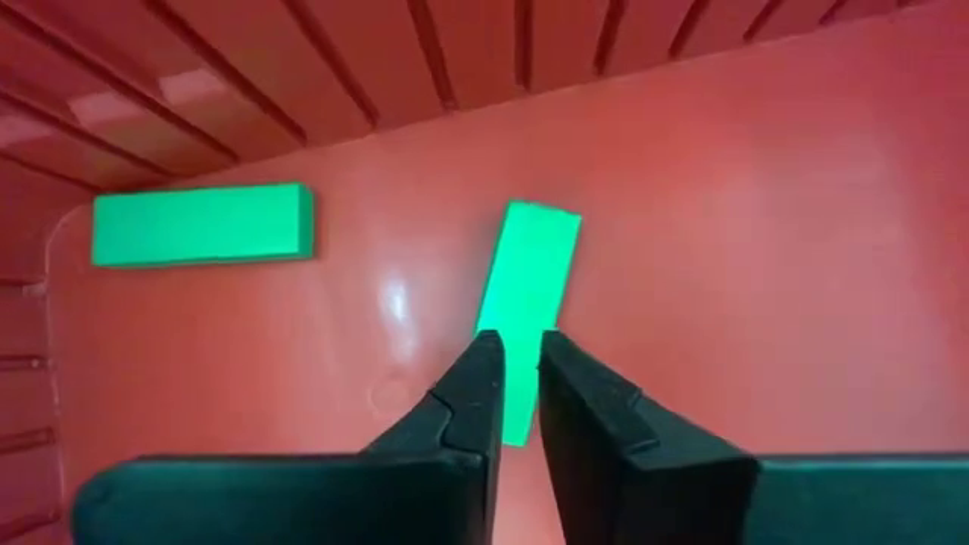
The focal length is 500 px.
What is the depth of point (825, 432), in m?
0.187
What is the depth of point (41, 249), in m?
0.210
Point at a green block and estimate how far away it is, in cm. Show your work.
Pixel: (223, 224)
Edge pixels: (94, 233), (312, 220)
Size in the image = sqrt((312 - 94)^2 + (233 - 220)^2) = 218 px
True size ≈ 8.8 cm
Depth = focal length * true size / size in the image = 500 * 8.8 / 218 = 20.2 cm
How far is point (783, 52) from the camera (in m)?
0.205
